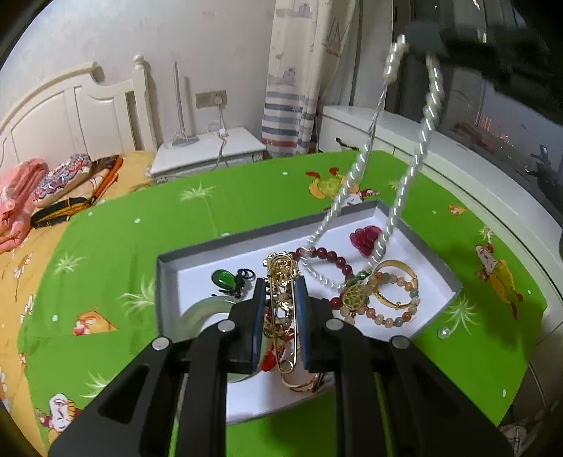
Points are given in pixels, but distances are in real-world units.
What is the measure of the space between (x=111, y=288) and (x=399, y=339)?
0.283 metres

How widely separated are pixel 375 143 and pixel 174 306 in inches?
25.71

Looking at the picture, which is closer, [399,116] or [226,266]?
[226,266]

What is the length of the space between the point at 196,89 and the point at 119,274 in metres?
1.141

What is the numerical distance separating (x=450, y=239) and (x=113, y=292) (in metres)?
0.486

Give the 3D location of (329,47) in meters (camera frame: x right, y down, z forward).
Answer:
(0.177, -0.678, 0.569)

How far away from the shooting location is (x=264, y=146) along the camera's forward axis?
3.096 ft

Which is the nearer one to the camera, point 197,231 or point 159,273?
point 159,273

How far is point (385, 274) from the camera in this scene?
0.708ft

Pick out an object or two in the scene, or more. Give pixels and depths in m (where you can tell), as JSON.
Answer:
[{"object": "gold bangle", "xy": [393, 266]}, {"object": "large gold safety-pin brooch", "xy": [281, 277], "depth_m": 0.132}, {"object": "pale jade bangle", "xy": [204, 310]}, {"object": "dark red bead bracelet", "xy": [330, 254]}, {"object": "green pendant", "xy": [222, 277], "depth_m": 0.213}, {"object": "loose pearl", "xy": [444, 332], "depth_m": 0.158}]

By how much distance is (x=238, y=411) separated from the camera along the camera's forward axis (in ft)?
0.404

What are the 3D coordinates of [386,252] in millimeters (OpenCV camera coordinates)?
(132, 27, 250)

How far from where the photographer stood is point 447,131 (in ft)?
2.252

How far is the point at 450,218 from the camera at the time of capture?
316 millimetres

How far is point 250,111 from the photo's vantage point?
1153mm

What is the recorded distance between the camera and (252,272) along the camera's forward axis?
0.737 ft

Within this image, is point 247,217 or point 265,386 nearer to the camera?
point 265,386

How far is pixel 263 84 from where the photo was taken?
41.95 inches
